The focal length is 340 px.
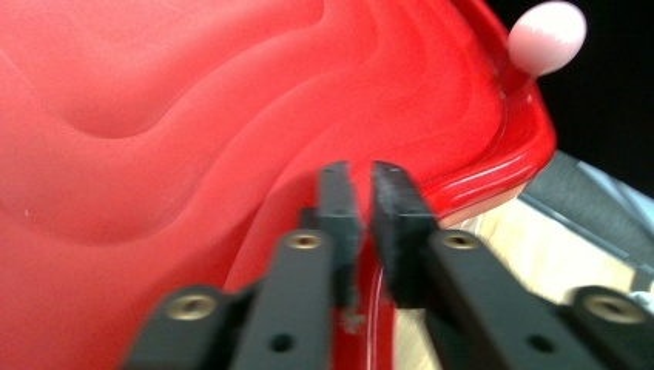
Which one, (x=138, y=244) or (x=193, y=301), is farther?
(x=138, y=244)

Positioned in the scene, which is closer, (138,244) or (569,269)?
(138,244)

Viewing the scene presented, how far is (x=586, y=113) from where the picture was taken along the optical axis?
3.728ft

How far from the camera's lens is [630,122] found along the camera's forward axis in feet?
3.600

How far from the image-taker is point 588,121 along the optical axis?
1154 millimetres

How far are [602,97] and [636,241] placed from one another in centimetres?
66.2

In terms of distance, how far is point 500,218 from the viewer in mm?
508

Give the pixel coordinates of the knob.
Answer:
(548,34)

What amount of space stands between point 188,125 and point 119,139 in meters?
0.030

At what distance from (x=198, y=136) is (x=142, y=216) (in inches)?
1.86

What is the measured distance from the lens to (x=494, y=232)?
19.40 inches

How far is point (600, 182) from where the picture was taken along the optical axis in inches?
58.27

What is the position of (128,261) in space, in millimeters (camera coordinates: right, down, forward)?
(-73, 28, 122)

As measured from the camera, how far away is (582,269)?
0.474 metres

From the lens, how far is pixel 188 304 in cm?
6.2

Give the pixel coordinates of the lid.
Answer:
(233, 154)

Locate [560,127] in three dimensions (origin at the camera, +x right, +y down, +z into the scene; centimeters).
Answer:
(85.6, -21.3, 121.8)

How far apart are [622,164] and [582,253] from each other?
40.82 inches
